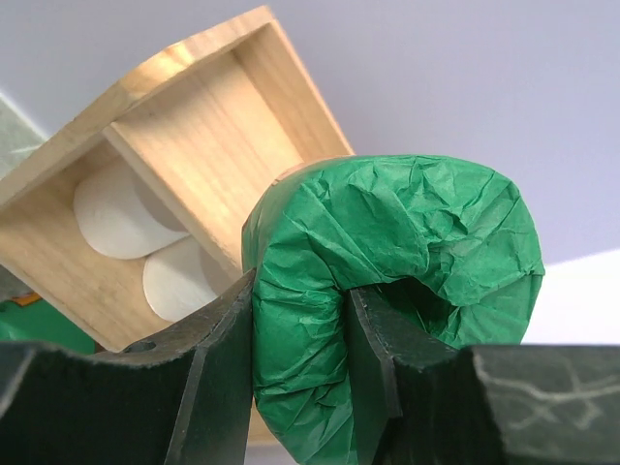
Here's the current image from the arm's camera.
Relative to the camera, is the point at (x=411, y=160) farther off than the point at (x=504, y=23)? No
In this picture, how far from the camera is the green paper towel roll at (x=387, y=232)? 11.4 centimetres
How far apart are the green paper towel roll at (x=387, y=232) and the point at (x=504, y=23) in real space, point to point? 40.2 centimetres
Estimate the camera's range to the point at (x=350, y=390). 12.3 centimetres
Okay, the point at (x=433, y=150) versus the point at (x=321, y=215): which one's closer to the camera? The point at (x=321, y=215)
How much distance separates the camera from the point at (x=64, y=304)? 37.4 centimetres
So how far away from us is the point at (x=517, y=284) in this picture? 13.2 centimetres
